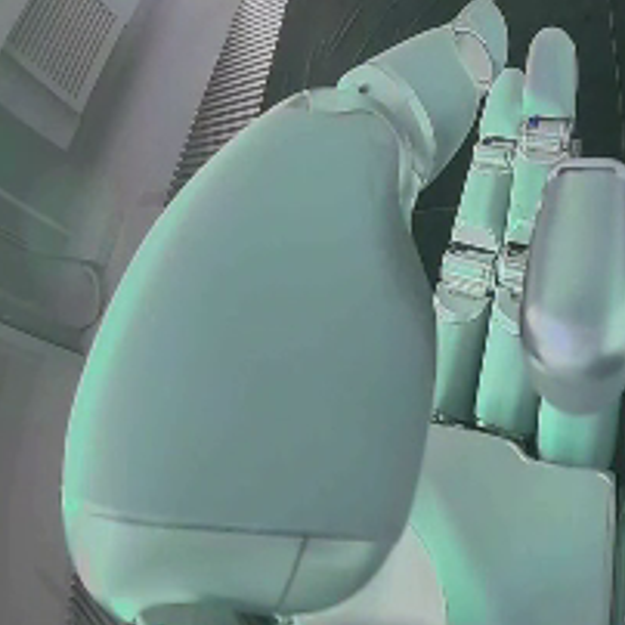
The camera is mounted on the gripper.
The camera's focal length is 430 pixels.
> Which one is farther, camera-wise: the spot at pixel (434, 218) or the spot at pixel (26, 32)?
the spot at pixel (26, 32)
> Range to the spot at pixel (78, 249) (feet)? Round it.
5ft
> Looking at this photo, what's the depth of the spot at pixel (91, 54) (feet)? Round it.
5ft
